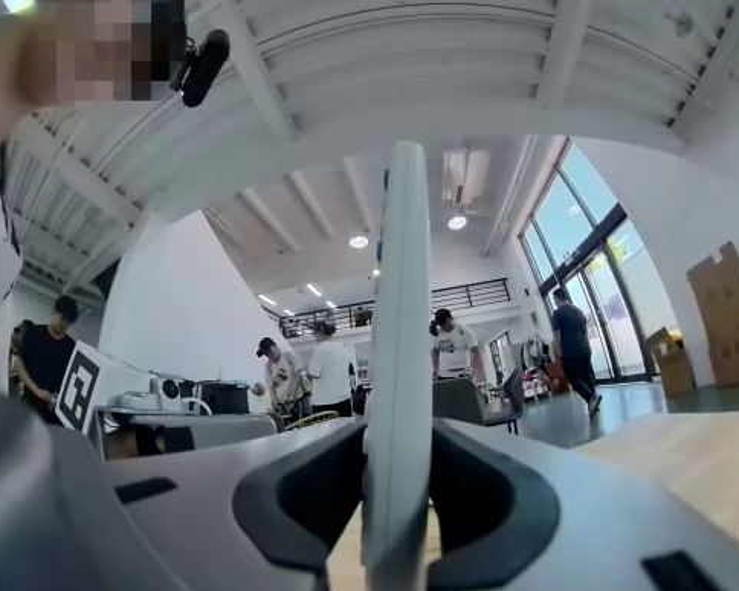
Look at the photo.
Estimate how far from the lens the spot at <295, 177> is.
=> 5176 millimeters.
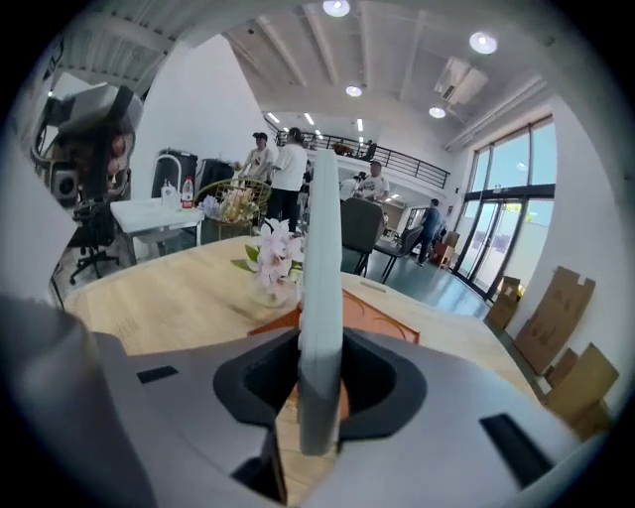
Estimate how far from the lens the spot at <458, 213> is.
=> 3796 millimeters.
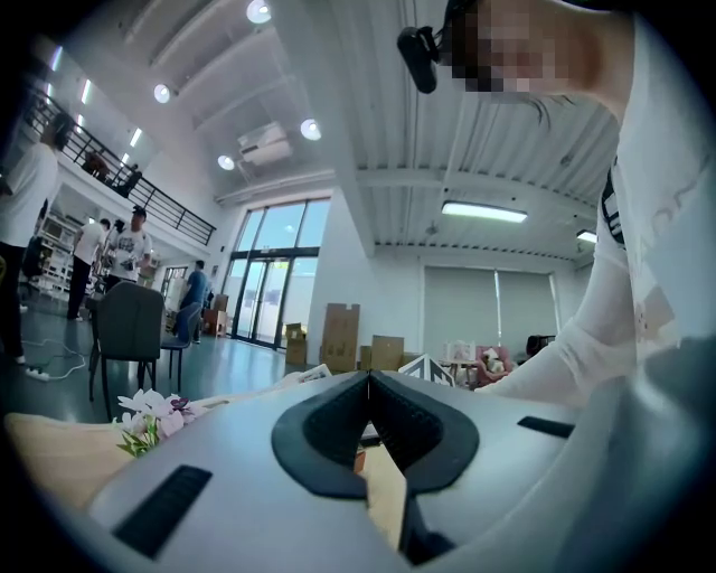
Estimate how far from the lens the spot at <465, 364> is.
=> 2126 millimeters.
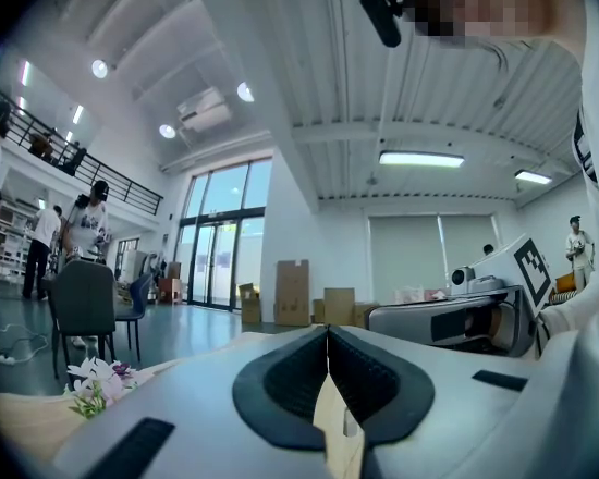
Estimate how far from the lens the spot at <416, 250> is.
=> 3055 millimeters.
